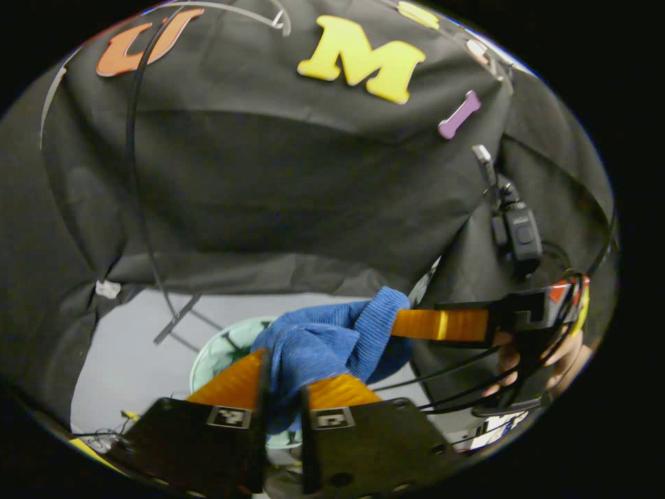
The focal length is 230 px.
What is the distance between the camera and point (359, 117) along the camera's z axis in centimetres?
48.8

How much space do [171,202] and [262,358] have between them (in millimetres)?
617

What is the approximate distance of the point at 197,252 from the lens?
2.219 feet

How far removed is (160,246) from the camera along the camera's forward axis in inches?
23.72

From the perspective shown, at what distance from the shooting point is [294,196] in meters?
0.628

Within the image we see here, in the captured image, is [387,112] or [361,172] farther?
[361,172]

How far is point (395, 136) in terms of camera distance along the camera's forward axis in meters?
0.559

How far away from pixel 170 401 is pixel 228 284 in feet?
2.954

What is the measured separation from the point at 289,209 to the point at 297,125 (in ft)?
0.965

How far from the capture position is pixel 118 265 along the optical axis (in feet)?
2.085

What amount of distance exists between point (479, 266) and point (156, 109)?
1.254 meters

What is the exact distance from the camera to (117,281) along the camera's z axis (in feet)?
2.282

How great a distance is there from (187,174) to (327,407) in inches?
24.66

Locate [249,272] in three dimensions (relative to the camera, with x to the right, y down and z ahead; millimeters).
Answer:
(-331, 106, 835)

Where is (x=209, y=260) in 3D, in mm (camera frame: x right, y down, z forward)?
(-451, 47, 726)

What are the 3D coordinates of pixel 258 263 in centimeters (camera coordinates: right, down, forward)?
(-28.2, 5.8, 80.6)

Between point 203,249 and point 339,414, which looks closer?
point 339,414

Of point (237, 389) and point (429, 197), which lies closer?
point (237, 389)

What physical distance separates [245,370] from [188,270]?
0.811 meters

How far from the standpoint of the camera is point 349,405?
0.078 metres

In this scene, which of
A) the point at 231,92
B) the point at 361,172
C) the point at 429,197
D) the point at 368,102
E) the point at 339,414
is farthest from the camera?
the point at 429,197

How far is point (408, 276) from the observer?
1226mm

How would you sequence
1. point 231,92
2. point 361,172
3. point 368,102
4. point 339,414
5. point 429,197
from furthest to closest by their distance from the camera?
point 429,197, point 361,172, point 368,102, point 231,92, point 339,414
